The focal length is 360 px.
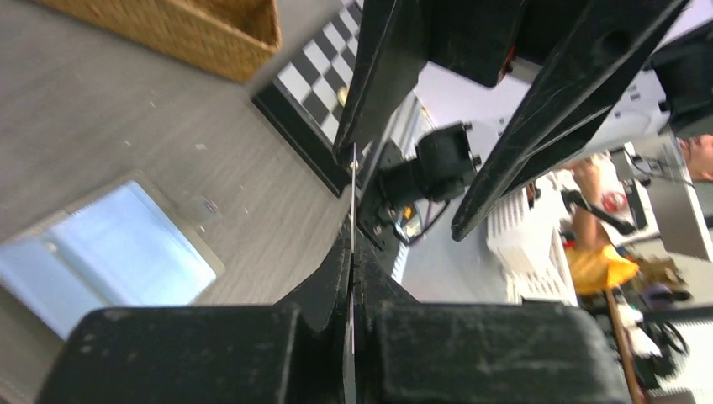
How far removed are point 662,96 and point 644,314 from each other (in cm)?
320.9

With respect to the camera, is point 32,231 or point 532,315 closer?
point 532,315

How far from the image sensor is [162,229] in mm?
271

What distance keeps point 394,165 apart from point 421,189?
59mm

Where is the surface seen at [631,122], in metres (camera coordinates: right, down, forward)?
(0.279, -0.082, 0.366)

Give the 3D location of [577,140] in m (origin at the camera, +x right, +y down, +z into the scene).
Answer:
(0.097, -0.028, 0.159)

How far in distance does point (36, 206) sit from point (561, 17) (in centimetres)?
30.2

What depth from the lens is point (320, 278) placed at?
10.0 centimetres

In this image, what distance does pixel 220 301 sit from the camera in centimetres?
30.0

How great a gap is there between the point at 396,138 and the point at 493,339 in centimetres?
61.7

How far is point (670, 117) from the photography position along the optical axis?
358mm

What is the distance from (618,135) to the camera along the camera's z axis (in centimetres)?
38.1

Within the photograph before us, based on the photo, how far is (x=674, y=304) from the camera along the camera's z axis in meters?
2.825

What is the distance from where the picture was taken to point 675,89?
1.178 feet

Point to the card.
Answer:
(353,188)

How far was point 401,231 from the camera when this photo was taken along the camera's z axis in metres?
0.541

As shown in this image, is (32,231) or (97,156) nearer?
(32,231)

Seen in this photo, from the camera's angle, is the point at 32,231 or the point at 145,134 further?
the point at 145,134
